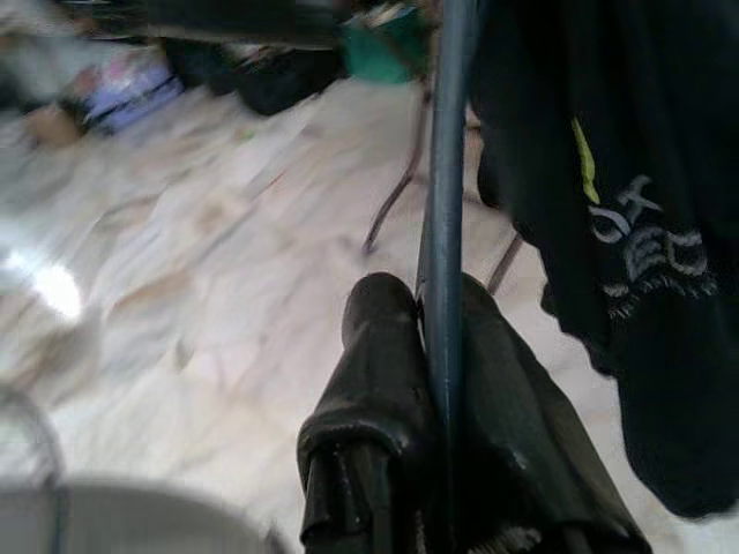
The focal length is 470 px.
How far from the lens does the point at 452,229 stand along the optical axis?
0.216 feet

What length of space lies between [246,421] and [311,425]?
97.2 centimetres

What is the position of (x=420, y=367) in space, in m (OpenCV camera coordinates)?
(0.007, 0.013, 0.065)

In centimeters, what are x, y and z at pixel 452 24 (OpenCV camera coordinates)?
(1.3, -3.9, 7.1)

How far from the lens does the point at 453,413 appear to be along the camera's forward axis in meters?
0.06

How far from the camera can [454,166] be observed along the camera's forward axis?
6.8 cm

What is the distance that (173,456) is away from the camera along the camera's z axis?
94.6 centimetres

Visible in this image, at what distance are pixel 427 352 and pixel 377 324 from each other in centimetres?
1.0

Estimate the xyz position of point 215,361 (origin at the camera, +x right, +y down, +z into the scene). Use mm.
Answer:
(-374, 215, 1118)

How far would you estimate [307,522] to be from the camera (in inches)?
2.22

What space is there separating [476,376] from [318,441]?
2.2 cm

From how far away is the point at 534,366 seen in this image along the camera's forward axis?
0.06 meters

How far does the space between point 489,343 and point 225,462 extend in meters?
0.95

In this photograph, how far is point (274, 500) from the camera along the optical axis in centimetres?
81.8

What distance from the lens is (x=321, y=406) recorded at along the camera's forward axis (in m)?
0.06

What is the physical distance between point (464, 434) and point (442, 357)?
0.41 inches

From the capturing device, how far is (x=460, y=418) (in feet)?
0.20
